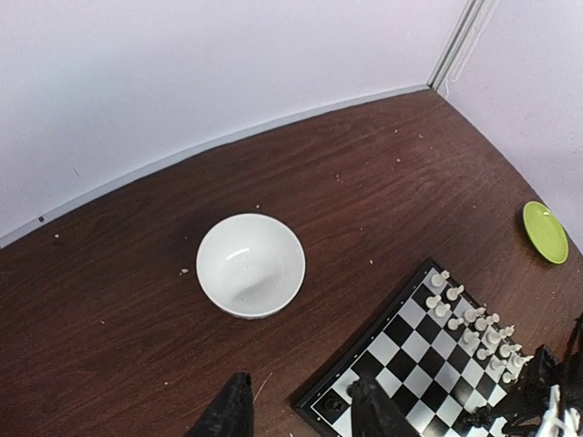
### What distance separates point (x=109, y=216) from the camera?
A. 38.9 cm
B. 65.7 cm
A

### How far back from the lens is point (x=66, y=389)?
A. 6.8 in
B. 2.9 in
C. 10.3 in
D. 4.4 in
C

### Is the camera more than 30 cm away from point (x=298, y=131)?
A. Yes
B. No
A

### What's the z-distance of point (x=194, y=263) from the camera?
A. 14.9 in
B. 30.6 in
A

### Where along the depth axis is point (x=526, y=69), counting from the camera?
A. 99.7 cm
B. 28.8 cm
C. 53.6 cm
C

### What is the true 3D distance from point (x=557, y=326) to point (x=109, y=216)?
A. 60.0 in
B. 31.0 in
B

